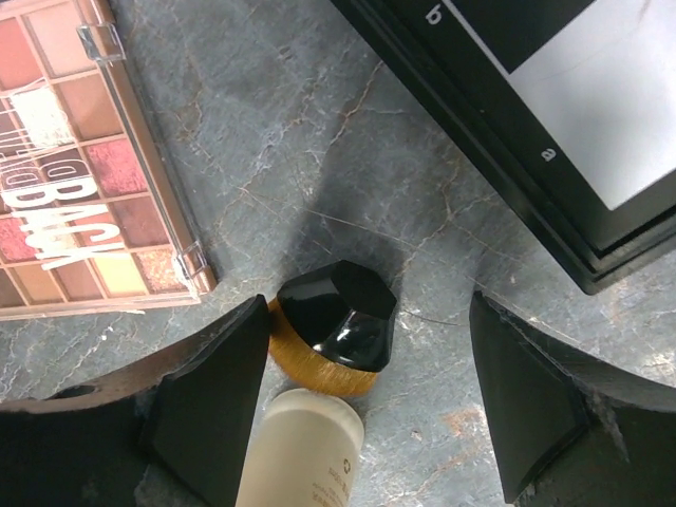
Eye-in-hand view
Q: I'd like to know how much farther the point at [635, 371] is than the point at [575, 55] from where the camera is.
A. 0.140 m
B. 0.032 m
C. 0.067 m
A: C.
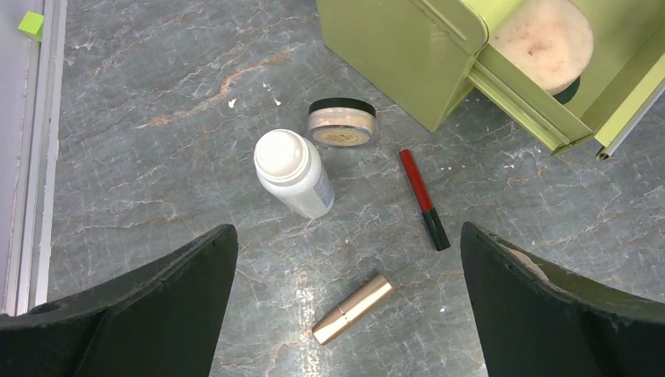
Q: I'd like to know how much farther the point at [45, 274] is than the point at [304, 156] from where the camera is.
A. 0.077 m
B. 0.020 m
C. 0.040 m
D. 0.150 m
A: D.
